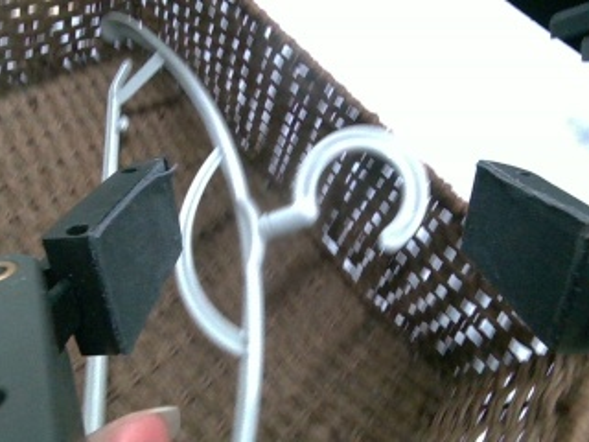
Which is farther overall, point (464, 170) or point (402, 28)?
point (402, 28)

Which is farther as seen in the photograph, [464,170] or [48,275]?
[464,170]

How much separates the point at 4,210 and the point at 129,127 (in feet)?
0.33

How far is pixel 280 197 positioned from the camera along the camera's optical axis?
300mm

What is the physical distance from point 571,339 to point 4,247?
0.27 meters

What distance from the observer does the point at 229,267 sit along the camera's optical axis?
263 mm

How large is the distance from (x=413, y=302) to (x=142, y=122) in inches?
9.19

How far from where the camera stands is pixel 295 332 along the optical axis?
252 mm

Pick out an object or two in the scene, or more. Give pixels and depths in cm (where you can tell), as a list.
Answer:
- basket wall (370, 304): 27.4 cm
- hanger (251, 304)

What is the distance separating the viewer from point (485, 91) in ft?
1.51

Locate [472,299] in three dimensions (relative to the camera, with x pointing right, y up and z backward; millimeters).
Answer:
(94, -42, -210)

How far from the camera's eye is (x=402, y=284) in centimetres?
24.7

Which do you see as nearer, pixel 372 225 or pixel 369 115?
pixel 369 115

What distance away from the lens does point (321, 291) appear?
271 millimetres

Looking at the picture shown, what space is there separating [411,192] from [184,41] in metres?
0.20

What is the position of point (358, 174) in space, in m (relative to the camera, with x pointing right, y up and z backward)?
(0.037, 0.027, -0.230)

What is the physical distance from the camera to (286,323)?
0.833ft

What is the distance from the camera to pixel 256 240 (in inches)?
10.93
